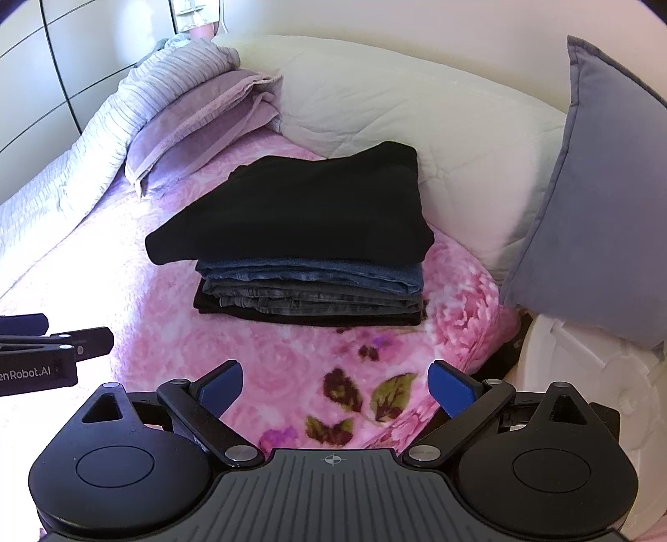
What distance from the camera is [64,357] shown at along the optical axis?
11.4 centimetres

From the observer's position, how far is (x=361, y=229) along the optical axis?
0.36 metres

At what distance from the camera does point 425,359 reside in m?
0.41

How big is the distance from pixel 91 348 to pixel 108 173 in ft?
2.57

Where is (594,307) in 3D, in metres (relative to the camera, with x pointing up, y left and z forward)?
(-0.028, -0.405, 0.345)

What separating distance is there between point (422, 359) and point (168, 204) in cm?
66.6

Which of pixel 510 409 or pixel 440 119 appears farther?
pixel 440 119

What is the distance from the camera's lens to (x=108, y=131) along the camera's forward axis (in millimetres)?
595

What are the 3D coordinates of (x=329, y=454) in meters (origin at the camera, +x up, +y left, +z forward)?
(-0.034, 0.000, 0.058)

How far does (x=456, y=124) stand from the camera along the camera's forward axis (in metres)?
0.44

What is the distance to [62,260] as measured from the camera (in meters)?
0.61

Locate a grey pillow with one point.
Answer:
(592, 200)

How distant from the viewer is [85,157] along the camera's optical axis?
0.61 metres

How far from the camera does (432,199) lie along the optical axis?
1.706 feet

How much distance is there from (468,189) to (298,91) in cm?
50.4

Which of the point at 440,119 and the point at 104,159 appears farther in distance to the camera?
the point at 104,159

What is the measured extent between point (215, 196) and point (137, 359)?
29.6 centimetres
